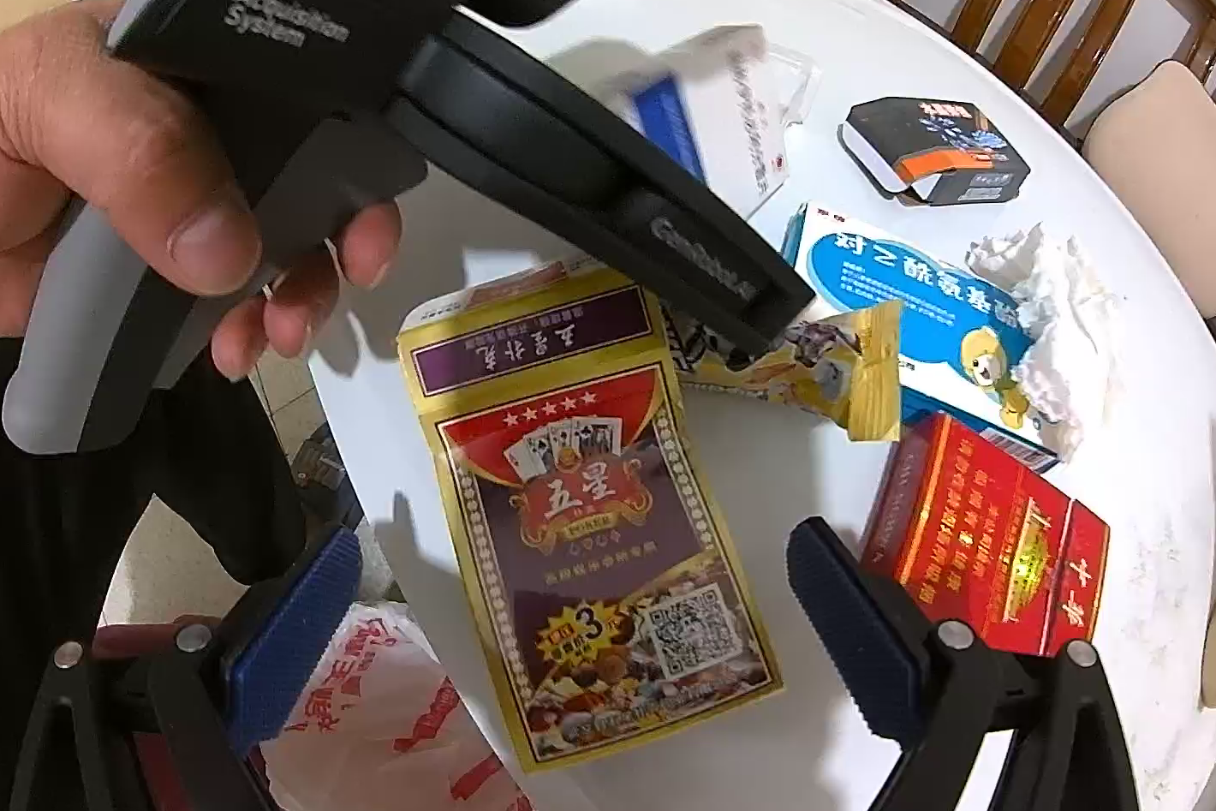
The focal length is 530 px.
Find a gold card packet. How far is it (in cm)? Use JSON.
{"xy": [603, 577], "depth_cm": 10.6}
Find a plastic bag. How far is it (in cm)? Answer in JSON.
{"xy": [379, 755], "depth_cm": 44.6}
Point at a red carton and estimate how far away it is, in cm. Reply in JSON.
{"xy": [984, 542], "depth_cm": 10.3}
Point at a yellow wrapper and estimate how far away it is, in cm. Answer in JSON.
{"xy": [836, 368], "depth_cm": 10.8}
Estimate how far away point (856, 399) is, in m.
0.106
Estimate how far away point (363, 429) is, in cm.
14.9
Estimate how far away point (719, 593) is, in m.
0.103
